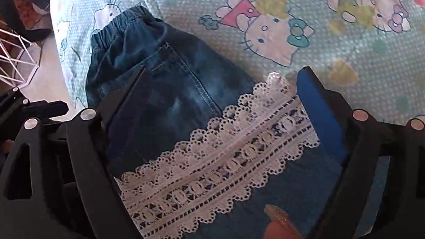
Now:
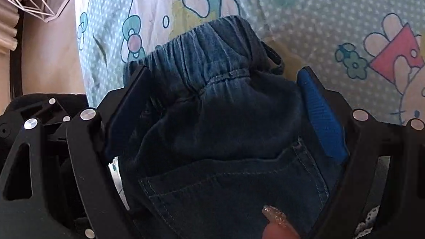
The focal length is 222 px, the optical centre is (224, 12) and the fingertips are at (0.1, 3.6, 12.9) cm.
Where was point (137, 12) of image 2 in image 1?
[98, 27]
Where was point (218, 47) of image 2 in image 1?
[131, 13]
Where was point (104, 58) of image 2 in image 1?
[79, 59]
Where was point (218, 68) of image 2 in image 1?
[131, 19]
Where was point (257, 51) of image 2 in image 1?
[147, 14]
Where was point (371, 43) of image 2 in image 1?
[220, 12]
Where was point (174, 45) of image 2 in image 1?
[114, 20]
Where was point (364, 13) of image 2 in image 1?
out of view
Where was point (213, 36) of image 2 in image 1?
[129, 11]
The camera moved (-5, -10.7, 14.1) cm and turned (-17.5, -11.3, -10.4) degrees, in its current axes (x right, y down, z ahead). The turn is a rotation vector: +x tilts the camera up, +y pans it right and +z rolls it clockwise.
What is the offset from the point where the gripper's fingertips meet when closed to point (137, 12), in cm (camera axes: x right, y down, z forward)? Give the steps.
Same point in image 1: (98, 27)
Lens distortion: large, but it mostly cancels out here
With the camera's turn undone = (98, 27) rotated by (17.5, 11.3, 10.4) degrees = (152, -58)
Shift in y = -58 − 12 = -70 px
Pixels from centre = -58 − 12 = -70 px
Depth = (focal length × move down − pixels from centre × move ahead) ÷ shift = (222 × (-10.7) − (-70) × 14.1) ÷ (-70) = (-2375.4 − (-987)) ÷ (-70) = -1388.4 ÷ (-70) = 19.8 cm
Right of the camera ≈ -8.2 cm
Down from the camera ≈ 0.0 cm
From the fingertips = (right, down, depth) − fingertips = (-8.2, 0.0, 19.8) − (0.1, 3.6, 12.9) = (-8.3, -3.6, 6.9) cm
Between the fingers? no
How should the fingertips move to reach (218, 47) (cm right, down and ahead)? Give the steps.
Same point in image 1: (131, 13)
Lens distortion: small
With the camera's turn undone = (131, 13) rotated by (17.5, 11.3, 10.4) degrees = (183, -68)
Shift in y = -68 − 47 = -115 px
Pixels from centre = -68 − 12 = -80 px
Depth = (focal length × move down − pixels from centre × move ahead) ÷ shift = (222 × (-10.7) − (-80) × 14.1) ÷ (-115) = (-2375.4 − (-1128)) ÷ (-115) = -1247.4 ÷ (-115) = 10.8 cm
Right of the camera = (x − centre x) × depth ÷ focal length = (218 − 224) × 10.8 ÷ 222 = -0.3 cm
Down from the camera = (y − centre y) × depth ÷ focal length = (47 − 12) × 10.8 ÷ 222 = 1.7 cm
From the fingertips = (right, down, depth) − fingertips = (-0.3, 1.7, 10.8) − (0.1, 3.6, 12.9) = (-0.4, -1.9, -2.1) cm
Between the fingers? no
